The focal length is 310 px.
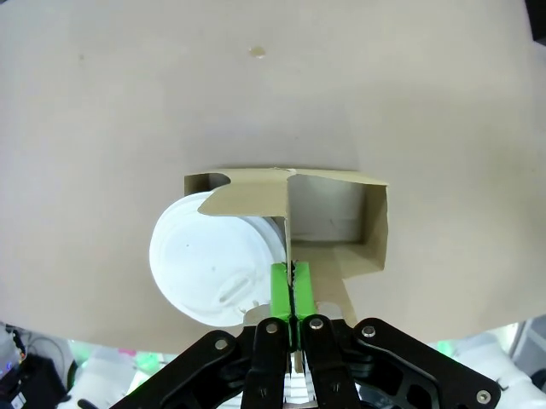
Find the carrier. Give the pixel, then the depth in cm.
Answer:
(328,217), 36.5 cm

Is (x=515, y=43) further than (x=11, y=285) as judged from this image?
No

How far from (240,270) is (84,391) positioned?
514 mm

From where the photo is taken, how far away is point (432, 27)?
1.045 feet

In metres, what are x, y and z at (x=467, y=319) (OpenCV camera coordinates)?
(0.303, 0.173, 0.394)

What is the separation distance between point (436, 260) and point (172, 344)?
0.389 m

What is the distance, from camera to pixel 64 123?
34.8cm

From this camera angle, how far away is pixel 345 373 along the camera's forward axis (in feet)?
0.258

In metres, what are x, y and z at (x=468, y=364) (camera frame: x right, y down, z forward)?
(0.424, 0.336, 0.515)

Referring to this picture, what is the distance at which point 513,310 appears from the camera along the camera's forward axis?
15.43 inches

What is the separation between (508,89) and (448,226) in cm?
22.6

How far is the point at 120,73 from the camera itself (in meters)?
0.336

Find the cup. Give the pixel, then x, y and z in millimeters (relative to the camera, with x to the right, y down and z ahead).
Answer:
[214,268], at (-35, 36, 182)

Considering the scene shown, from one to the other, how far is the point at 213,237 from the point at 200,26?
285 mm

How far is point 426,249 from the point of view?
37.2 centimetres

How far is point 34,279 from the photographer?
1.286 feet

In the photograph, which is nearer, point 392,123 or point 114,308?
point 392,123

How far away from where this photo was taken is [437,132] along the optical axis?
345 millimetres

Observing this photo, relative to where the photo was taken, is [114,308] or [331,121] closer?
[331,121]
